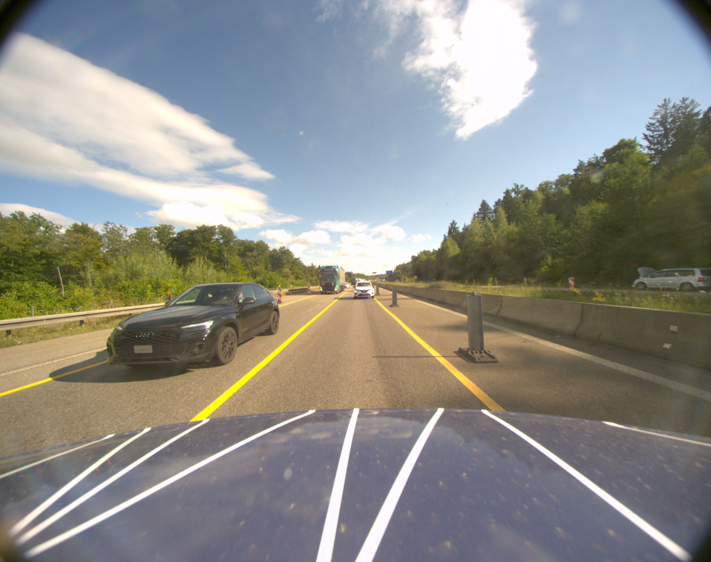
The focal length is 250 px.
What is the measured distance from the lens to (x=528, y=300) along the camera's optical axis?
856 cm

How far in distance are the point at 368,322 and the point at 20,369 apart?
910 cm

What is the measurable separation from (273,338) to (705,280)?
87.4 feet

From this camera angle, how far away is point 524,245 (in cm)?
4170

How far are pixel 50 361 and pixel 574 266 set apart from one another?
4469 cm

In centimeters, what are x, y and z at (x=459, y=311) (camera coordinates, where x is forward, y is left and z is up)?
(1204, -494, -135)

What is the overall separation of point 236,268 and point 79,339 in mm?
77286

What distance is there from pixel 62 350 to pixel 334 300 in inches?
658

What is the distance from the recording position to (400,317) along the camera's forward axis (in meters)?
11.2

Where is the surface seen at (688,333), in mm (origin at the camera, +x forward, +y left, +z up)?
(4163, -5530, -833)

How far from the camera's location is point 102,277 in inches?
1132

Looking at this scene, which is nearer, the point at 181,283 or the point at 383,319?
the point at 383,319

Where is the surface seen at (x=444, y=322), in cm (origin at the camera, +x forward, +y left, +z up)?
(929, -326, -145)

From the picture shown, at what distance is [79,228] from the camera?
4899 centimetres

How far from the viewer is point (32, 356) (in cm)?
642

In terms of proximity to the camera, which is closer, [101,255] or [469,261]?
[101,255]

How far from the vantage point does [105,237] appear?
49936 millimetres

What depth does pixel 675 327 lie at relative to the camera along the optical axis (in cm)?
436

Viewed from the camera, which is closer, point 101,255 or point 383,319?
point 383,319

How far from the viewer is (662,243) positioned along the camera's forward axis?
807 inches

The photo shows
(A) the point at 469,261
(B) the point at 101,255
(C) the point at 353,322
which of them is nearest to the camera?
(C) the point at 353,322

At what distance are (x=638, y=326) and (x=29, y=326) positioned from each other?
1617cm

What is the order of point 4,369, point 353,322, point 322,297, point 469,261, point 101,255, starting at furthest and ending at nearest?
point 469,261
point 101,255
point 322,297
point 353,322
point 4,369
